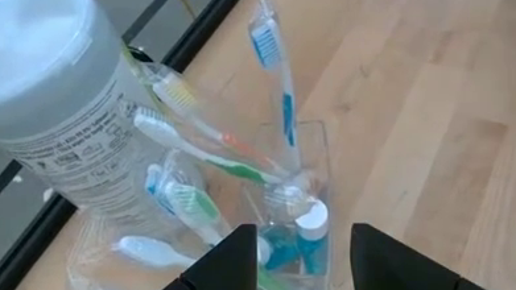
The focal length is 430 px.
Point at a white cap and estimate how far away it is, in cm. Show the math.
Location: (313, 223)
Opposite edges: (312, 206), (312, 240)
Span in pixels = 240 - 206 = 34 px
Physical span ~ 2.2 cm
Distance from the camera = focal length * physical span / span in pixels = 430 * 2.2 / 34 = 27.8 cm
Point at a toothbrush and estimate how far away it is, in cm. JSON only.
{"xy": [148, 120], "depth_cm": 27.1}
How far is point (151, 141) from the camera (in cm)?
30.3
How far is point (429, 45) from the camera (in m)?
0.450
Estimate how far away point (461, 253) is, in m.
0.335
